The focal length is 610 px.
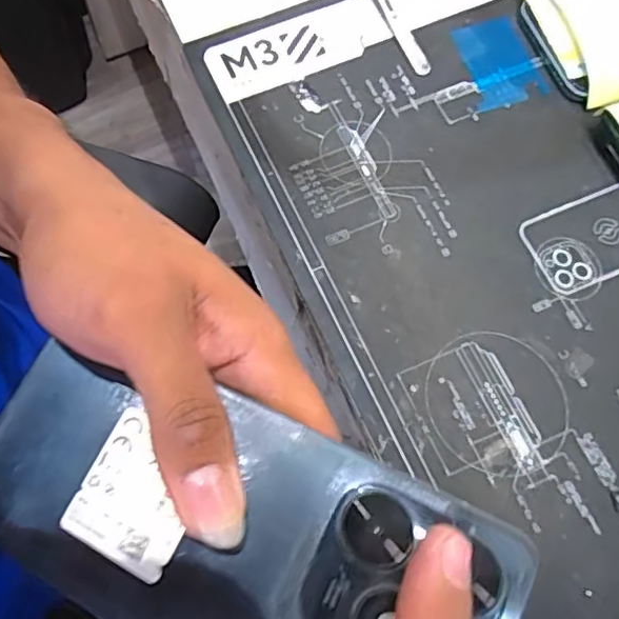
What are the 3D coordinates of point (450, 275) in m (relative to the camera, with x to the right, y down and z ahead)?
(0.075, -0.019, 0.349)

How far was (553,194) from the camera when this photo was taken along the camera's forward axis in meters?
0.366

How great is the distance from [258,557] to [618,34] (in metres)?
0.372

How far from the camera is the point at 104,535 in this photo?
0.577 ft

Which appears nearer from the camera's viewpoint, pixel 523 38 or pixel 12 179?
pixel 12 179

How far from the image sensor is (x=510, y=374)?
1.095ft

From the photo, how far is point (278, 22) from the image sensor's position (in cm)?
38.3

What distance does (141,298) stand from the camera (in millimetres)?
164

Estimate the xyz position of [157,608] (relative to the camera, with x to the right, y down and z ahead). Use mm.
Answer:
(-44, 85, 170)

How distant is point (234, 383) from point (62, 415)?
57mm

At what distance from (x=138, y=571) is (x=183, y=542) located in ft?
0.051

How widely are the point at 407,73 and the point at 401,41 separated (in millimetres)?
26

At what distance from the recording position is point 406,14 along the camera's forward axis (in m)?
0.395

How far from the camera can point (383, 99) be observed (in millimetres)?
378

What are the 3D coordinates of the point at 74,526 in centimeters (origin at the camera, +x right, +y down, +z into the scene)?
(-7.1, 6.5, 17.7)

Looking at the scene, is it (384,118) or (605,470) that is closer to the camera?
(605,470)

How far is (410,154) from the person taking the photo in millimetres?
368

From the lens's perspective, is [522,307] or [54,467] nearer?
[54,467]

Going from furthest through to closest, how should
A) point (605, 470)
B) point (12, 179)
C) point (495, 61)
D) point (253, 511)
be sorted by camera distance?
1. point (495, 61)
2. point (605, 470)
3. point (12, 179)
4. point (253, 511)

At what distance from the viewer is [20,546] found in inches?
6.91

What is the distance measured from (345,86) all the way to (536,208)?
132mm

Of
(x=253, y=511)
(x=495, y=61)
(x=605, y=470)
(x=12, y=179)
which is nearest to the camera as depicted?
(x=253, y=511)

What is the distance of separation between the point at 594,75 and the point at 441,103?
0.289 ft
